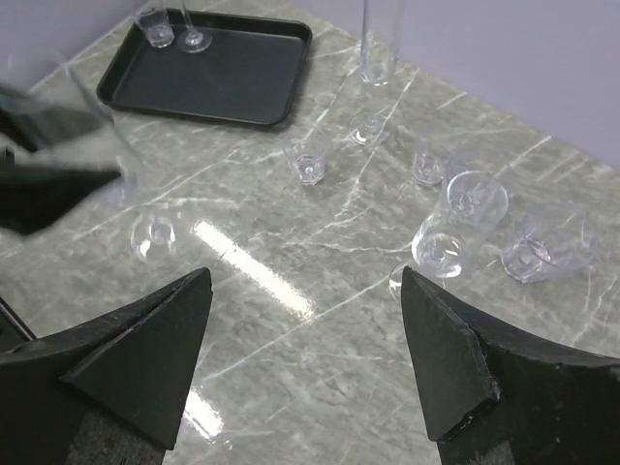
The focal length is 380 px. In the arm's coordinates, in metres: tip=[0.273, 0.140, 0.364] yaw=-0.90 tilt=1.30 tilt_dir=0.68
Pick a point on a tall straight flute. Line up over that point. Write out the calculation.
Tall straight flute: pixel (382, 28)
Going straight down, the gripper lands at: (331, 364)
Offset right in the image ≈ 0.066 m
Offset up in the image ≈ 0.338 m
Image right, in the arm's axes = (cos(yaw), sin(yaw)) = (cos(-0.90), sin(-0.90)) = (0.622, -0.783)
Image up, in the arm's axes = (-sin(yaw), cos(yaw)) = (0.783, 0.622)
Move = offset right × image right + offset up × image up = 0.066 × (0.622, -0.783) + 0.338 × (0.783, 0.622) = (0.306, 0.159) m
Goal = tip + move = (0.273, 0.140) + (0.306, 0.159) = (0.579, 0.299) m
Length of the move = √(0.306² + 0.159²) = 0.345 m
Lined up before the move (within 0.02 m)? 0.345 ≥ 0.02, so no
